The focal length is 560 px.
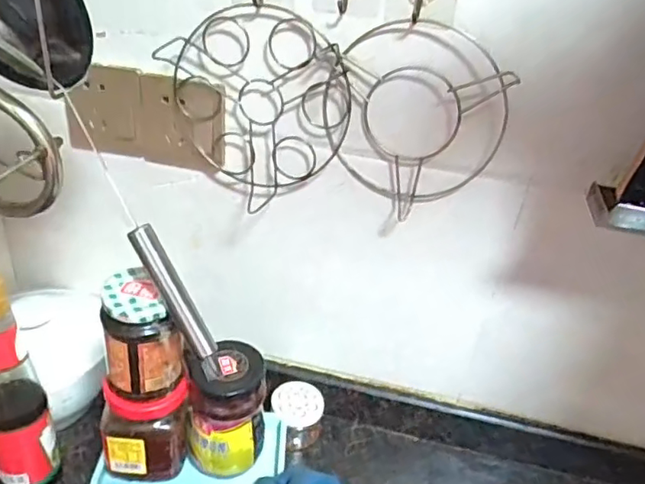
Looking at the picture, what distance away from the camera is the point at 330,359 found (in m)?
0.707

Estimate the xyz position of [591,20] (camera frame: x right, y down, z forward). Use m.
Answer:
(0.224, -0.185, 0.463)

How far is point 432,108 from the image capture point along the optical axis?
20.27 inches

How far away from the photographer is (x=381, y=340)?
69.0cm

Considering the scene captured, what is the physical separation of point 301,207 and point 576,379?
44.3 cm

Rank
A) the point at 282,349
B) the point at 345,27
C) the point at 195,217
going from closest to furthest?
the point at 345,27 → the point at 195,217 → the point at 282,349

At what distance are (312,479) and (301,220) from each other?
0.879 ft

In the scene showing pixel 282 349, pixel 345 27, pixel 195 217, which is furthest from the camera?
pixel 282 349

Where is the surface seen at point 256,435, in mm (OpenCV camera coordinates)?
(-61, 179, 514)

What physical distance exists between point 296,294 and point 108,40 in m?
0.347

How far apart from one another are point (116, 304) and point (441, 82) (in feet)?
1.086

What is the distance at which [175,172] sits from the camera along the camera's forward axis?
61.1cm

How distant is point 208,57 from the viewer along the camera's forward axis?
21.16 inches

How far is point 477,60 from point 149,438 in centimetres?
43.3

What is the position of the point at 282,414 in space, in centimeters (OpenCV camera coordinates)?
(-4.7, 20.4, 65.8)

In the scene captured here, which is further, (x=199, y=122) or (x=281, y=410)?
(x=281, y=410)

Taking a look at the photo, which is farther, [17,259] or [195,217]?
[17,259]

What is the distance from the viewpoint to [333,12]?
49.0 centimetres

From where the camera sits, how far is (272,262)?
666 mm

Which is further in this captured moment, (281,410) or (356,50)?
(281,410)

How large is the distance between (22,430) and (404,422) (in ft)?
1.409

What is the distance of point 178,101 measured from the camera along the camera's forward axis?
55.2 centimetres

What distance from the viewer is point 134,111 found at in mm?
571
